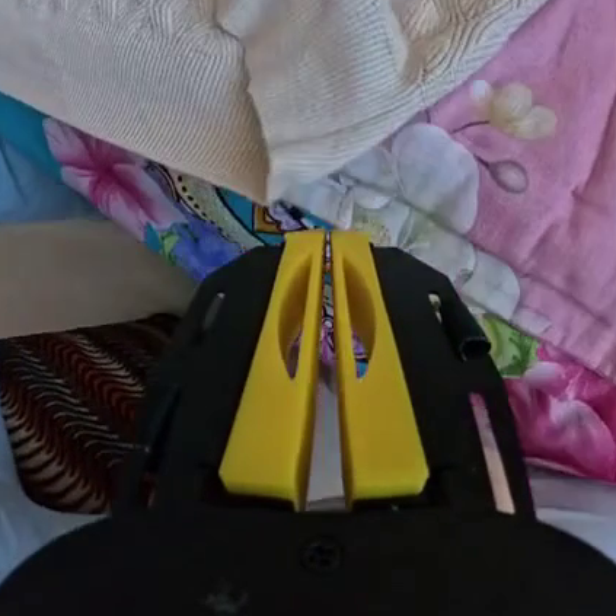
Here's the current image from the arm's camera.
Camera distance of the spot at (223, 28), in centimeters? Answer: 16.0
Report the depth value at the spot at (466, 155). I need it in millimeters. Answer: 162
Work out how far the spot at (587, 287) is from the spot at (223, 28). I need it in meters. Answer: 0.212
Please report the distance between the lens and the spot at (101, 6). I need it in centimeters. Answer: 17.2
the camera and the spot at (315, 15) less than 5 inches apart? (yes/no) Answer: no
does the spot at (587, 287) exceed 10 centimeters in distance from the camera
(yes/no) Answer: yes
